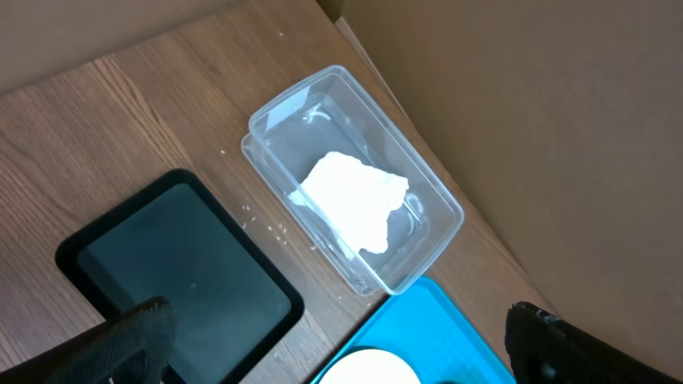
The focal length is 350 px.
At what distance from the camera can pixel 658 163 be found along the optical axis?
16.37 inches

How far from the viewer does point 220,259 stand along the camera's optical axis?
49.0cm

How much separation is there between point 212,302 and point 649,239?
0.606 metres

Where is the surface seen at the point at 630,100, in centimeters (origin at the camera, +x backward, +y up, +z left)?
(-40.6, 10.9, -33.8)

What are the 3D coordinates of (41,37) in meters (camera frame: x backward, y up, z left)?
(-0.430, 0.194, 0.380)

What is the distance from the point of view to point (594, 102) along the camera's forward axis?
17.15 inches

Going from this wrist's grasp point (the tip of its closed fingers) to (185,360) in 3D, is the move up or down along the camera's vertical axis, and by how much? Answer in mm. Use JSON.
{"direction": "down", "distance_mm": 182}

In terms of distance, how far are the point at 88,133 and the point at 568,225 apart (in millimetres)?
737

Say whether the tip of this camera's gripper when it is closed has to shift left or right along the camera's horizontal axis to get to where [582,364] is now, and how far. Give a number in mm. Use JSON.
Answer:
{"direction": "right", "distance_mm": 48}

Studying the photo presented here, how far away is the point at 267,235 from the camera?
529mm

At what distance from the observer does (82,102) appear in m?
0.486

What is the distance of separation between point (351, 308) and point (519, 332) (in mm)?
480

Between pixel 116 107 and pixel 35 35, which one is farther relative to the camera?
pixel 116 107

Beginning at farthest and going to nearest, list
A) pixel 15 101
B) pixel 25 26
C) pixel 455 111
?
pixel 455 111
pixel 15 101
pixel 25 26

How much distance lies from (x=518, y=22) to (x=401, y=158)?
24.5cm

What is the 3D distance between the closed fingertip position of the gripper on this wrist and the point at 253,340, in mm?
437

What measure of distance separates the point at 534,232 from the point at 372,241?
301 mm

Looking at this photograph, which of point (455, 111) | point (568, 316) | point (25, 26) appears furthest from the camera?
point (568, 316)

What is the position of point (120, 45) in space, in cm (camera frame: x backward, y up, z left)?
(-52.0, 22.4, 34.0)

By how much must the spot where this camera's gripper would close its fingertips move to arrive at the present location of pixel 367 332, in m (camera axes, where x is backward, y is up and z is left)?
(-0.447, -0.185, -0.038)

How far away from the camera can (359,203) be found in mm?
558

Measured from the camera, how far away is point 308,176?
0.540 metres

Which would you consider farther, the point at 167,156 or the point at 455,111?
the point at 455,111

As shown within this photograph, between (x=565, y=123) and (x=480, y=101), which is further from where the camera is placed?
(x=480, y=101)

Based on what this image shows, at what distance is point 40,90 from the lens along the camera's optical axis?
0.471 m

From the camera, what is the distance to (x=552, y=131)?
1.630ft

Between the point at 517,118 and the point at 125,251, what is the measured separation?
58.9cm
